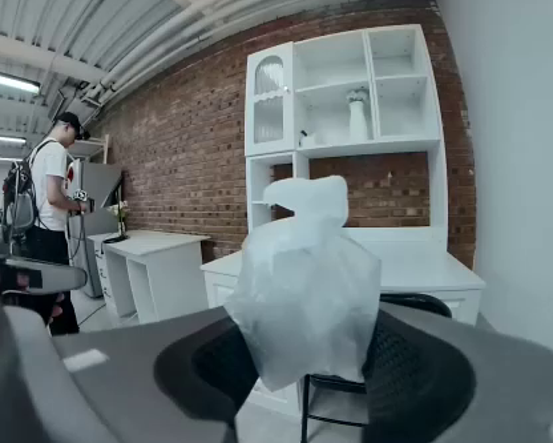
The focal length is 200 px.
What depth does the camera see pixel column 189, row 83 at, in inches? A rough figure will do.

65 inches

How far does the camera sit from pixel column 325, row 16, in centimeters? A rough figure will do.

104 centimeters

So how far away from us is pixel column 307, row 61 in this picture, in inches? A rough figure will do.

40 inches

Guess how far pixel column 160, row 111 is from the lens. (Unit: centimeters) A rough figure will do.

186 centimeters

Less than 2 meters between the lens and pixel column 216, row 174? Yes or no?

yes

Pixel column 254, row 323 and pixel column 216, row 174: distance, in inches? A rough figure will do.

64 inches

